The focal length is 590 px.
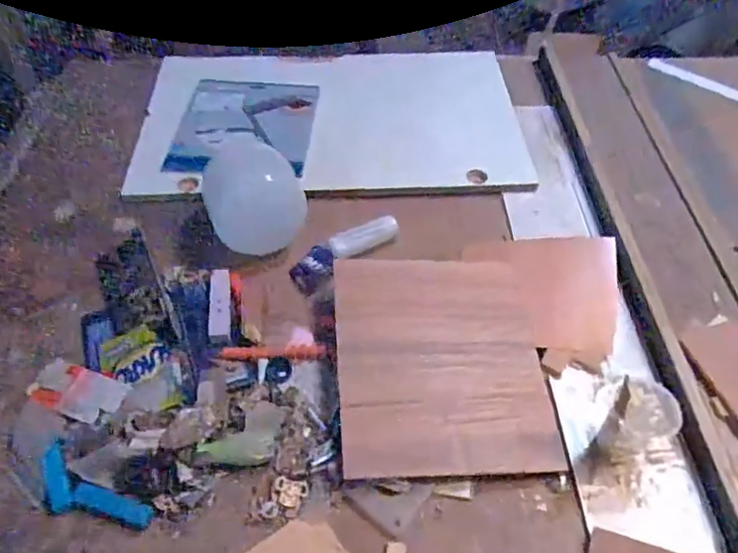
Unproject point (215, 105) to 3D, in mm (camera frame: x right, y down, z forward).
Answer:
(-271, -303, 1044)

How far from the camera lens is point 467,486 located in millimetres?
647

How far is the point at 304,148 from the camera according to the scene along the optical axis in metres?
1.00

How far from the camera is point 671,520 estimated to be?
635 millimetres

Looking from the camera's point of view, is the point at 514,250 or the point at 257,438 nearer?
the point at 257,438

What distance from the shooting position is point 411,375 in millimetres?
684

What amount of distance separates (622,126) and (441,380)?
2.007 feet

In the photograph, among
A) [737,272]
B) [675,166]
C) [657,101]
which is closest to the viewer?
[737,272]

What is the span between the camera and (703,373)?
71.6 cm

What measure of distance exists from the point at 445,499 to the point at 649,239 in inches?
19.01

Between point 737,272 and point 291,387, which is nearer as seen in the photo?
point 291,387

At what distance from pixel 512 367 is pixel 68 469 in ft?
1.69

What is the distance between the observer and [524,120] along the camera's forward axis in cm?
106.7

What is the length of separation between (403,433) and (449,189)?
0.44 meters

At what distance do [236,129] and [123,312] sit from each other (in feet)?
1.34

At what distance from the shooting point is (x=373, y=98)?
1084 millimetres

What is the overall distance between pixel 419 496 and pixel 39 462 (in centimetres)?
41.3

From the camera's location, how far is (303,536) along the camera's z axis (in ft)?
2.02

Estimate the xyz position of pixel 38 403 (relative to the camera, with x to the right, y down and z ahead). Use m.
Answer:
(-0.383, 0.148, 0.684)

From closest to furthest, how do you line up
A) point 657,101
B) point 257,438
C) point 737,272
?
point 257,438 → point 737,272 → point 657,101

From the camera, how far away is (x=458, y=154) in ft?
3.29

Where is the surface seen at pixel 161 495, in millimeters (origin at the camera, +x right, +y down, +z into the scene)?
(-219, 231, 623)

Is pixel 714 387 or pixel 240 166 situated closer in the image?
pixel 714 387
